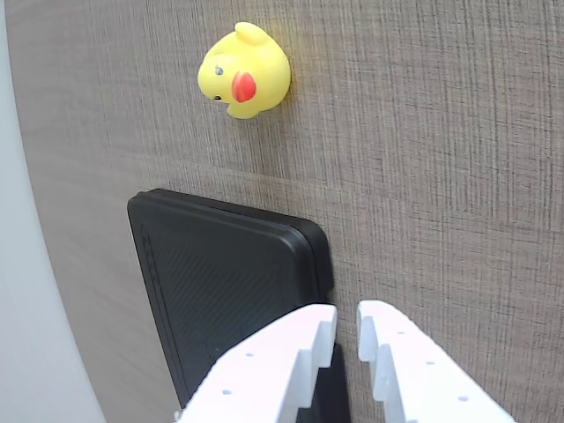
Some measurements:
Q1. Okay, the spot at x=107, y=212 versus the spot at x=470, y=374: which one's closer to the camera?
A1. the spot at x=470, y=374

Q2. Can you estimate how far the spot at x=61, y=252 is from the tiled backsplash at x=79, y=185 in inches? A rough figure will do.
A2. I can't answer that: there isn't a tiled backsplash in the photo.

Q3. Where in the image can you see the duck?
A3. x=244, y=73

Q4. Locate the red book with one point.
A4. This photo doesn't show any red book.

